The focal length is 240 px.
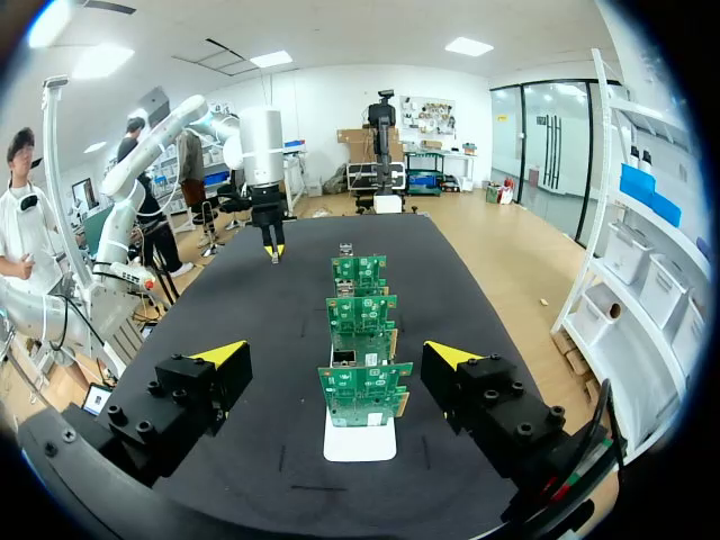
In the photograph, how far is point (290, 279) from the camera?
0.517 meters

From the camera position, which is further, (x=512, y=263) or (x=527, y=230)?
(x=527, y=230)

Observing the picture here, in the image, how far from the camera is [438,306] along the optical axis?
15.87 inches

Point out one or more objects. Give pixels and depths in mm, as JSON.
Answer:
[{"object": "white holder", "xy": [358, 440], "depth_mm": 211}, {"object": "boards", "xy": [360, 388], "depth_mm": 160}]

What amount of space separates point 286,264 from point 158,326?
351 millimetres

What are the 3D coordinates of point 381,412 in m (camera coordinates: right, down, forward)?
(0.033, 0.137, 0.184)

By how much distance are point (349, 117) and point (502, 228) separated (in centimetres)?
310.2

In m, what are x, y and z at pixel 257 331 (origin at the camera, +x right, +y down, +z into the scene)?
(-0.154, 0.120, 0.382)

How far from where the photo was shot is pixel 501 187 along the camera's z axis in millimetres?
3254

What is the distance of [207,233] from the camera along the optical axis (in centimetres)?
262.8

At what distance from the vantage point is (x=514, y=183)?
3460 mm

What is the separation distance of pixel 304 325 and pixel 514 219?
3.486m

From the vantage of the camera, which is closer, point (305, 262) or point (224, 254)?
point (305, 262)

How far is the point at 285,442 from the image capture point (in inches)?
8.29

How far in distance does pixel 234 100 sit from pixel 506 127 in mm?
5250

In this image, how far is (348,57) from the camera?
297.6 centimetres

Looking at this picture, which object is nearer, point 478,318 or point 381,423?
point 381,423

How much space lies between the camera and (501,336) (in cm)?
31.5
